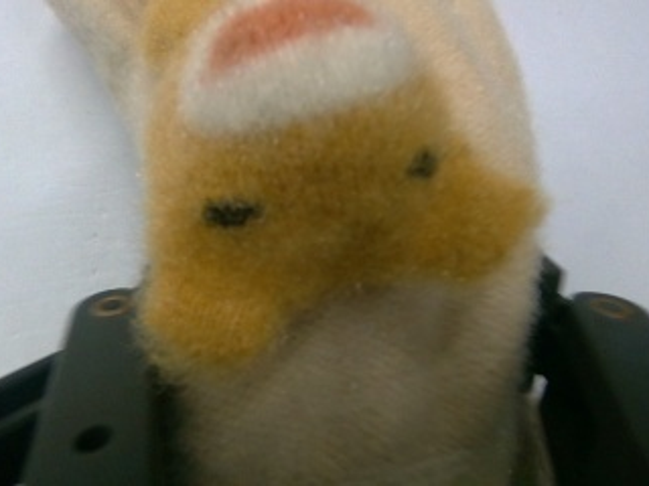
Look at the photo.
Prompt: Estimate the real-world distance between pixel column 15, row 35 and pixel column 414, row 406. In cm, please. Number only.
Response: 14.3

Prompt: What's nearer the camera in this picture, pixel column 414, row 406 or pixel column 609, row 205?
Response: pixel column 414, row 406

Prompt: Give me the depth of pixel column 15, row 35. In cm, please. Number only.
Response: 12.1

Prompt: camera to pixel column 90, row 363 distance pls
In cm, please. Number only.
Response: 6.3

Prompt: i need the depth for pixel column 232, row 207
In cm, please. Number only.
Response: 6.2

Prompt: I'm checking: pixel column 396, row 387 further than 10cm from the camera? Reply YES or NO.
Response: NO.

